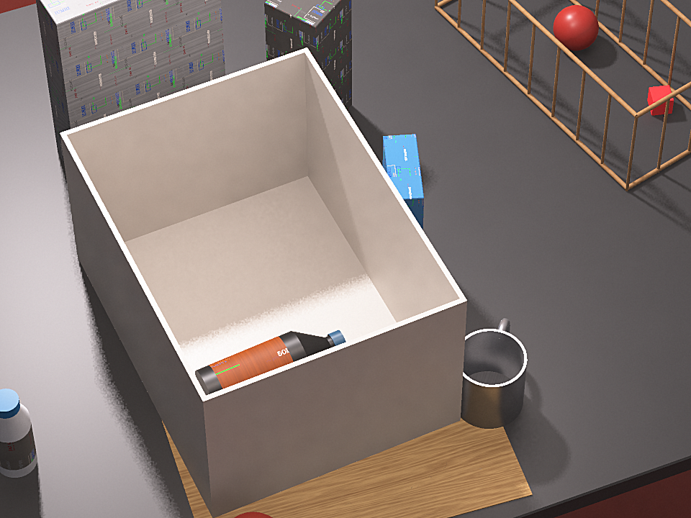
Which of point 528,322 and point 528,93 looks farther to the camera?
point 528,93

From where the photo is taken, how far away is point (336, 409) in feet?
8.700

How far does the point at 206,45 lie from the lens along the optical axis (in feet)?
9.624

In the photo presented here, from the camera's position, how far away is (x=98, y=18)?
9.208ft

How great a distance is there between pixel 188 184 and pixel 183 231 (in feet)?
0.215

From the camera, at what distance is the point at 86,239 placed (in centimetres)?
283.5

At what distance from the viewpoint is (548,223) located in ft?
9.705

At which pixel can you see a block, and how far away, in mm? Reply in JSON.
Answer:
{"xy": [656, 96], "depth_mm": 3048}

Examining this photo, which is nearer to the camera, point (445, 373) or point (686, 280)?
point (445, 373)

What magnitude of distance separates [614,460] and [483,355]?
18.7 cm

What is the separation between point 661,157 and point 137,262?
2.119 feet

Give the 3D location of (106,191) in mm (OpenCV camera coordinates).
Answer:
(-273, -78, 2854)

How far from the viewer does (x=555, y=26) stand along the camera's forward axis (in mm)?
3107

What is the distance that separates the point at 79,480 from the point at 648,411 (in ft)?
2.088

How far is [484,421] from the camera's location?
9.069 ft

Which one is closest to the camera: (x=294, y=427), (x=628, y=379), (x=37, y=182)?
(x=294, y=427)

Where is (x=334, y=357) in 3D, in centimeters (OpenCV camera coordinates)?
(-1.2, 10.2, 257.7)

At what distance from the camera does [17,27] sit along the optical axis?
3.159 meters
